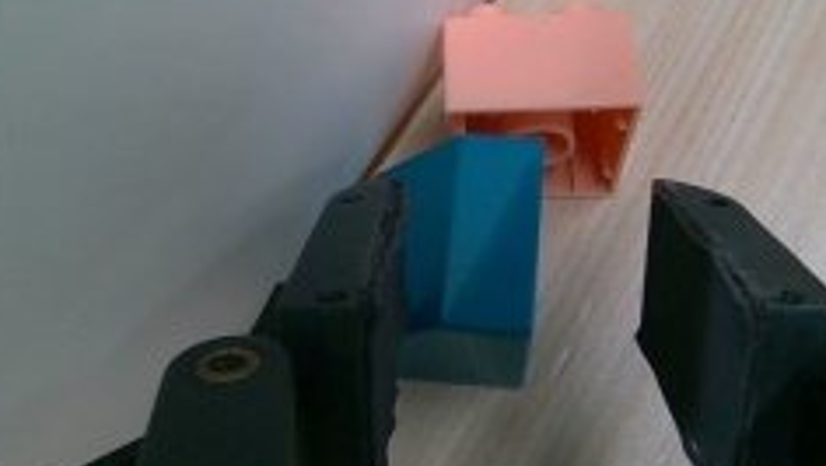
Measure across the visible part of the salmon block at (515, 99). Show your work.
Physical size ~ 3.2 cm
Edges: (446, 99), (642, 99)
Size in pixels = 642 - 446 = 196 px
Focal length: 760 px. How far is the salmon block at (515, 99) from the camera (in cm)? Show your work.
Distance from the camera = focal length * physical size / size in pixels = 760 * 3.2 / 196 = 12.4 cm
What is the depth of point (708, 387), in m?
0.084
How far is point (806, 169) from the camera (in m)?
0.150
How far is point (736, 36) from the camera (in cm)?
16.5
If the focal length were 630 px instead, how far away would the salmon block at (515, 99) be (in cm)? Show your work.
Distance from the camera = focal length * physical size / size in pixels = 630 * 3.2 / 196 = 10.3 cm
